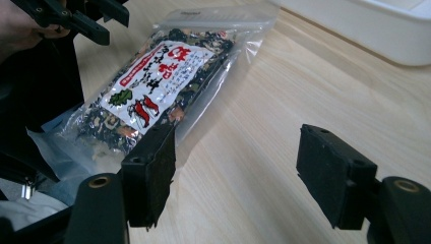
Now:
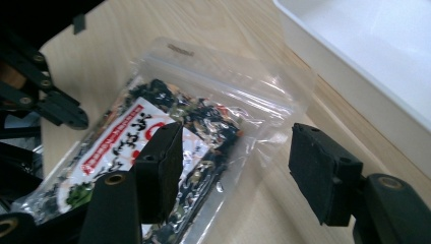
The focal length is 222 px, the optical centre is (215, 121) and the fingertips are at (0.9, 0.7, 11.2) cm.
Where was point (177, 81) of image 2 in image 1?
[189, 28]
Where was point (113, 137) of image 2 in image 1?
[143, 63]
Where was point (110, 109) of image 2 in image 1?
[139, 51]
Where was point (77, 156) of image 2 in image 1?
[115, 77]
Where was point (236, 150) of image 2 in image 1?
[232, 49]
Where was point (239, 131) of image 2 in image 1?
[234, 42]
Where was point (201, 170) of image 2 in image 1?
[209, 63]
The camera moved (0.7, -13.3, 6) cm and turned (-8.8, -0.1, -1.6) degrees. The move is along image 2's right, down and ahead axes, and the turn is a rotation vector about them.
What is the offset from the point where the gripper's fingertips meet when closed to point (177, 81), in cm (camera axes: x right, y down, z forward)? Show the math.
Same point in image 1: (189, 28)
Lens distortion: small
Without the rotation = (189, 28) rotated by (8.8, 0.1, 1.6) degrees = (191, -16)
Shift in y = -16 - 81 = -97 px
Pixels from centre = -16 - 121 = -137 px
Depth = (focal length × move down - pixels from centre × move ahead) / shift = (222 × (-13.3) - (-137) × 6) / (-97) = (-2952.6 - (-822)) / (-97) = -2130.6 / (-97) = 22.0 cm
Right of the camera = (x - centre x) × depth / focal length = (177 - 215) × 22.0 / 222 = -3.8 cm
Down from the camera = (y - centre y) × depth / focal length = (81 - 121) × 22.0 / 222 = -4.0 cm
From the fingertips = (right, down, depth) - fingertips = (-3.8, -4.0, 22.0) - (0.9, 0.7, 11.2) = (-4.7, -4.7, 10.8) cm
Between the fingers? no
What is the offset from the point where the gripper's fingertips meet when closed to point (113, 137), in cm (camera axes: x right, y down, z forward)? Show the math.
Same point in image 1: (143, 63)
Lens distortion: small
Without the rotation = (143, 63) rotated by (8.8, 0.1, 1.6) degrees = (142, 23)
Shift in y = 23 - 137 = -114 px
Pixels from centre = 23 - 121 = -98 px
Depth = (focal length × move down - pixels from centre × move ahead) / shift = (222 × (-13.3) - (-98) × 6) / (-114) = (-2952.6 - (-588)) / (-114) = -2364.6 / (-114) = 20.7 cm
Right of the camera = (x - centre x) × depth / focal length = (113 - 215) × 20.7 / 222 = -9.5 cm
Down from the camera = (y - centre y) × depth / focal length = (137 - 121) × 20.7 / 222 = 1.5 cm
From the fingertips = (right, down, depth) - fingertips = (-9.5, 1.5, 20.7) - (0.9, 0.7, 11.2) = (-10.4, 0.8, 9.5) cm
Between the fingers? no
